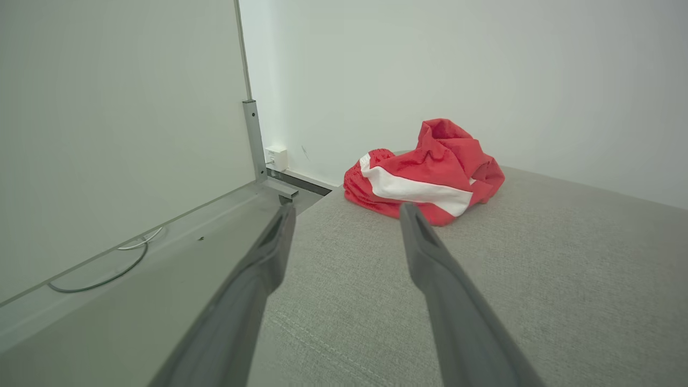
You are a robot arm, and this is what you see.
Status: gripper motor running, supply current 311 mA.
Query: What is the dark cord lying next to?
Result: The pale panel on the left
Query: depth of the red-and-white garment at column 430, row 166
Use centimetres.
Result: The red-and-white garment at column 430, row 166 sits about 31.6 centimetres away.
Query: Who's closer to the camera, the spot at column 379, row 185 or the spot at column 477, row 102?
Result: The spot at column 379, row 185 is closer.
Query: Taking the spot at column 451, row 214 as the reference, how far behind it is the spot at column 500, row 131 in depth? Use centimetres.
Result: Around 32.1 centimetres deeper.
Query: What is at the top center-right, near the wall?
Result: It is a crumpled red and white cloth.
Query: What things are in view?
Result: Red and white cloth, gray surface, white wall, pale panel, metal bracket, cord, gripper fingers
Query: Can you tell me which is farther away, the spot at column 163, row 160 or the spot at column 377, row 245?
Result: The spot at column 163, row 160, it's more distant.
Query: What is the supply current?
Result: The supply current is 311 mA.
